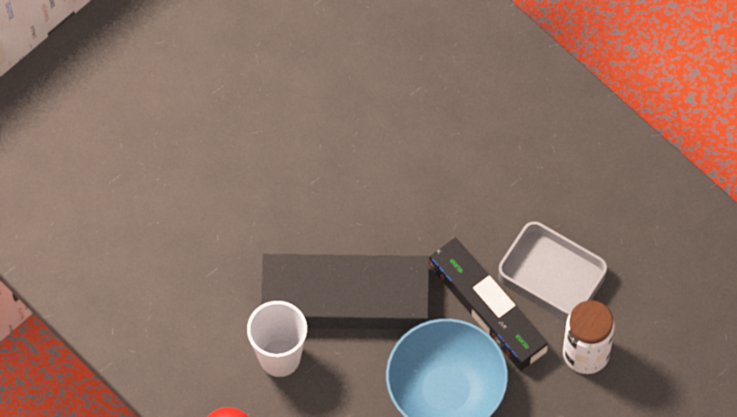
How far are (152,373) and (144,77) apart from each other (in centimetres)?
44.1

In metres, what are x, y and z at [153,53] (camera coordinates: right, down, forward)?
(-0.301, -0.217, 4.457)

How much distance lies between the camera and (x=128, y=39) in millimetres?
4466

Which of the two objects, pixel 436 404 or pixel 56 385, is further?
pixel 56 385

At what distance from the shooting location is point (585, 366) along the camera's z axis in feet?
13.881

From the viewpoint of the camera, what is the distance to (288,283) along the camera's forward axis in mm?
4272

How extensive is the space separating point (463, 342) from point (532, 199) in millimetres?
240

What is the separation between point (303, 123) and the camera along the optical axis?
14.476 ft

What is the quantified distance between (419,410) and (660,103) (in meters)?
1.239

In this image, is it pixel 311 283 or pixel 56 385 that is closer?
pixel 311 283

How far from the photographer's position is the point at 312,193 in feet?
14.340

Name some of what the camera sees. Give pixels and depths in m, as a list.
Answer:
- box [349,289]: 4.268 m

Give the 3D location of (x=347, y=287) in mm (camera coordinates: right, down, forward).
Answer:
(-29, 107, 4269)

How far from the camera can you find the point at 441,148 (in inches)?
173.07

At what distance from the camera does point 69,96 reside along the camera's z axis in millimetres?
4432

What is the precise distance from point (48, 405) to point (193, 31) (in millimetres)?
897

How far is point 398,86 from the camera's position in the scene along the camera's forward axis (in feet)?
14.546
